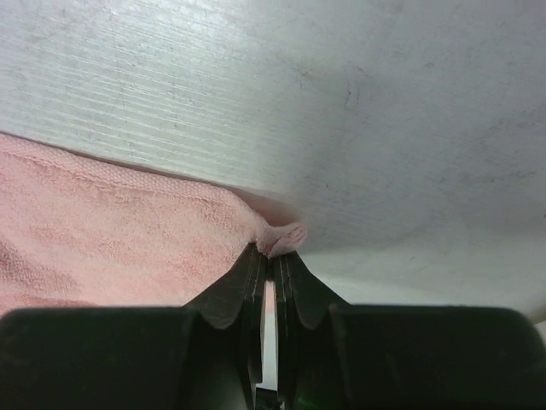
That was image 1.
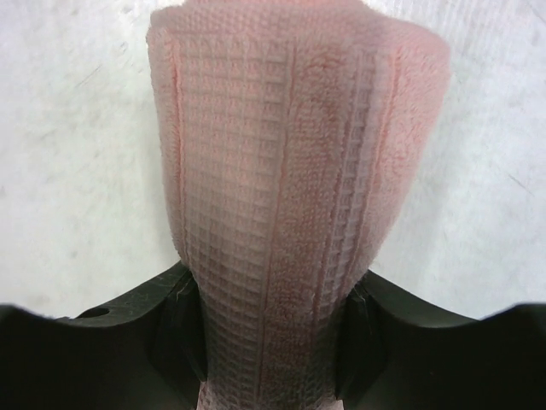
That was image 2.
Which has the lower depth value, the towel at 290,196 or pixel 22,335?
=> pixel 22,335
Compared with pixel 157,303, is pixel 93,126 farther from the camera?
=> yes
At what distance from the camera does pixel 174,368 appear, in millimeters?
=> approximately 78 millimeters
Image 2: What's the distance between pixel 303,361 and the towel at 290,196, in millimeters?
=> approximately 46 millimeters
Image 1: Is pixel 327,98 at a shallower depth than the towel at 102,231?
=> yes
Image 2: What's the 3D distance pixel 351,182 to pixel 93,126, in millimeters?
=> approximately 173 millimeters
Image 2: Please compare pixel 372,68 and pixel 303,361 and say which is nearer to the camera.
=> pixel 372,68
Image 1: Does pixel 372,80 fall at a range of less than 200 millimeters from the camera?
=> yes
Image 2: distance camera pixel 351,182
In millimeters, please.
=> approximately 73 millimeters
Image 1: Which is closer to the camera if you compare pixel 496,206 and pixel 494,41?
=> pixel 494,41
